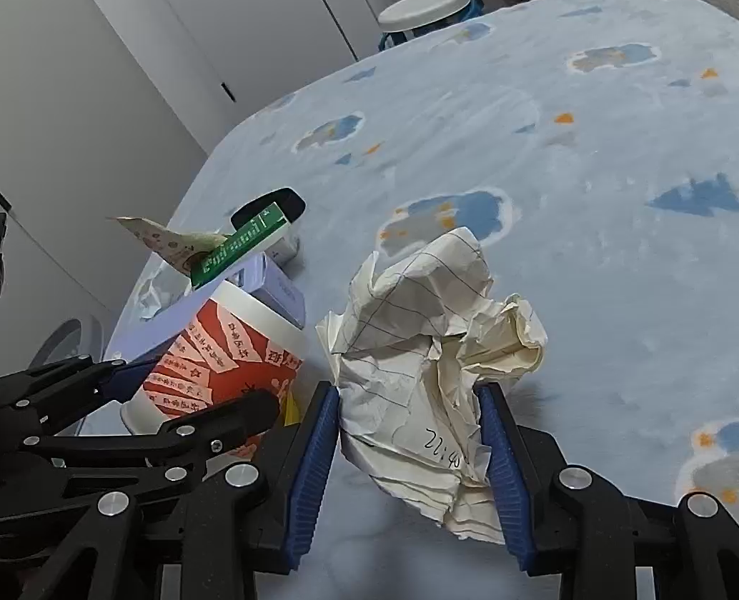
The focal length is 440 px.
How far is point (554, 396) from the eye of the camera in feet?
0.548

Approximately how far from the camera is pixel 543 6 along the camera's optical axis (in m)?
0.439

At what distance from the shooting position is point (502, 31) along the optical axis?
0.432 meters

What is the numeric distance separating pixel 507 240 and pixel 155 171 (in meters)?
0.912

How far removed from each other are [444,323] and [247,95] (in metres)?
2.109

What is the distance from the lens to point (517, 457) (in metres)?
0.085

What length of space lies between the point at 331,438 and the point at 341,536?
9.2cm

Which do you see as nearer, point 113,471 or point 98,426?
point 113,471

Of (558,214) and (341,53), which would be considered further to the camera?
(341,53)

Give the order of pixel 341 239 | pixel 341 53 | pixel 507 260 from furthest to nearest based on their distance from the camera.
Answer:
pixel 341 53 > pixel 341 239 > pixel 507 260

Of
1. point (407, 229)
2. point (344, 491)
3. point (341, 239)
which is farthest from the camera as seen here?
point (341, 239)

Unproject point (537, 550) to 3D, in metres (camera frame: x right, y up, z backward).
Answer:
(0.027, -0.042, -0.061)

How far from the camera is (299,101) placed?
22.41 inches

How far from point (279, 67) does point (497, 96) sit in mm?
1754

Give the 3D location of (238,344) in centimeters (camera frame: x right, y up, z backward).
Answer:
(-5.7, -1.9, -18.3)

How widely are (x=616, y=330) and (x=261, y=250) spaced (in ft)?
0.704

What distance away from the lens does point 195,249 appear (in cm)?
28.1

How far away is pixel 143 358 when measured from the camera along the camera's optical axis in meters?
0.262

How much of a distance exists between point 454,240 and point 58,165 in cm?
85.9

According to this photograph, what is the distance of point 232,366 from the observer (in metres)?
0.181

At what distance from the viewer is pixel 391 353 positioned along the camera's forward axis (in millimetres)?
116

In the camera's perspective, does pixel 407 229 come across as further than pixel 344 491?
Yes

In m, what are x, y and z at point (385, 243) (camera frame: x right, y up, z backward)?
(0.010, 0.036, -0.280)
